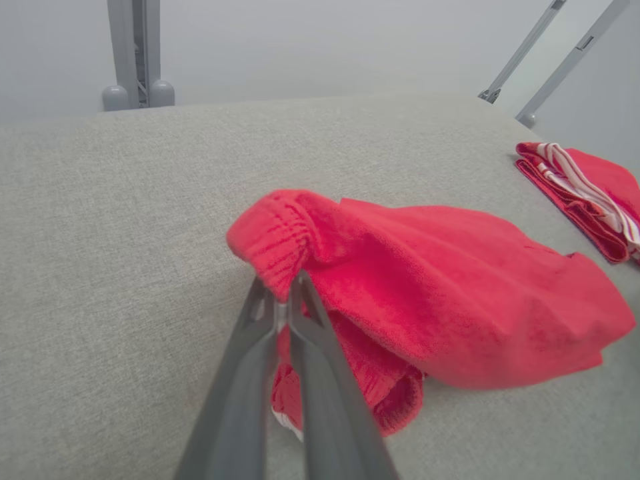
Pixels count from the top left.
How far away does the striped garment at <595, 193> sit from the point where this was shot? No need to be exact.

It's 38 cm away.

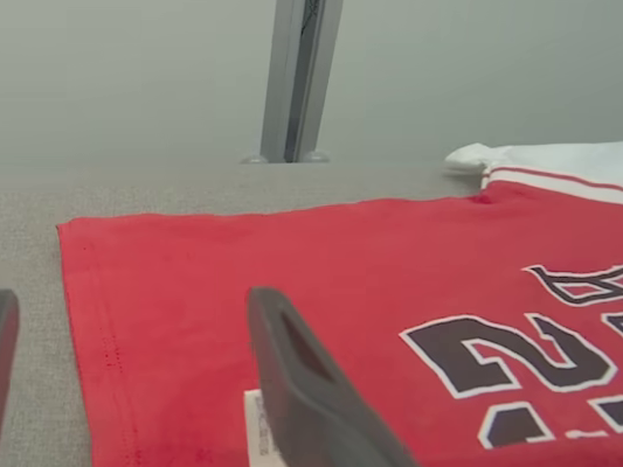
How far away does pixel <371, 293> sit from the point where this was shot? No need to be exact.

It's 30 cm away.

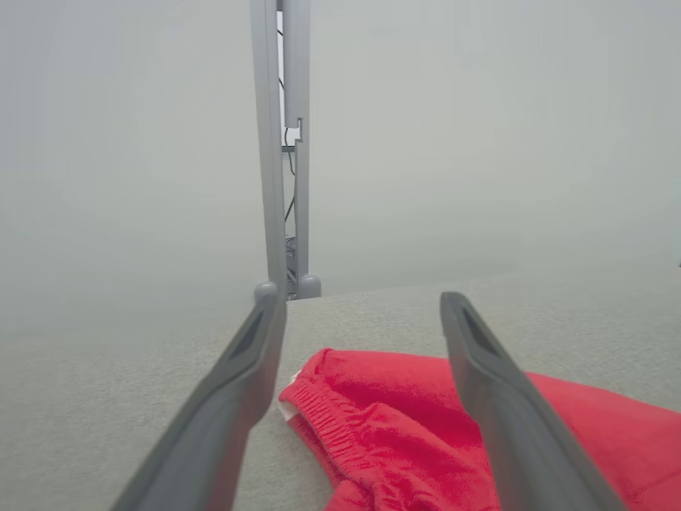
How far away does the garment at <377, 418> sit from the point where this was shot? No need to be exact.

It's 20 cm away.

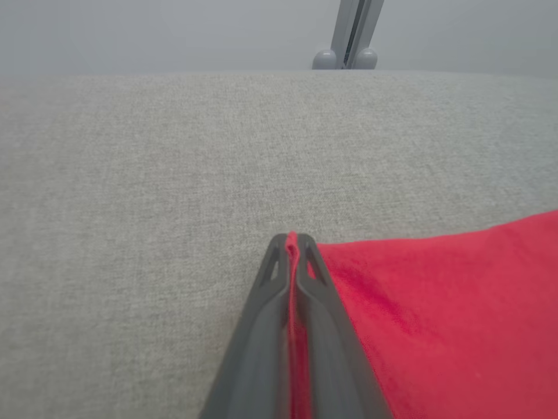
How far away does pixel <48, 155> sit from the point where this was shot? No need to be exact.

It's 15 cm away.

